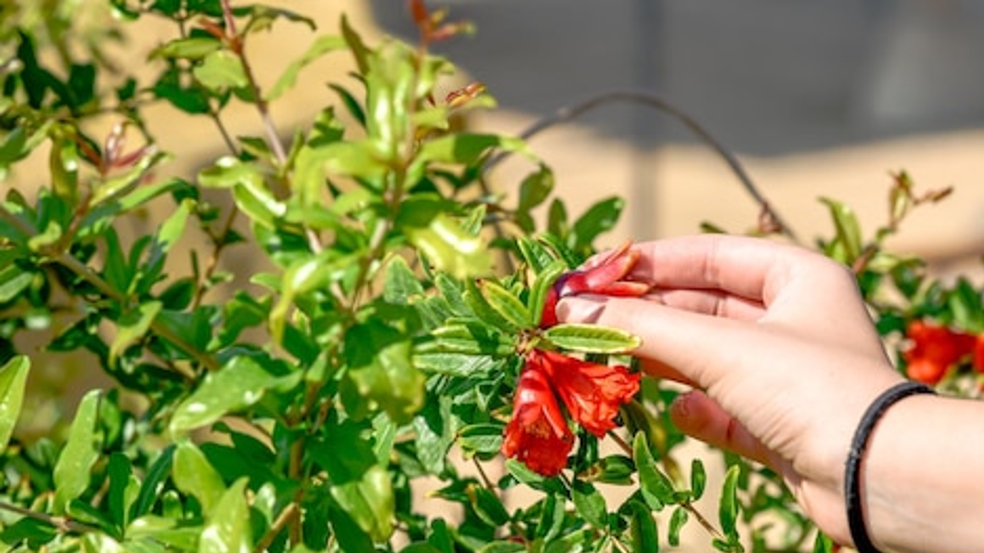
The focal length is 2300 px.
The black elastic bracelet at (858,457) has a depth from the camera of 737mm.
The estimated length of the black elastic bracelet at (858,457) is 52mm.
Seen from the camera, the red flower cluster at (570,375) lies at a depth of 707mm.
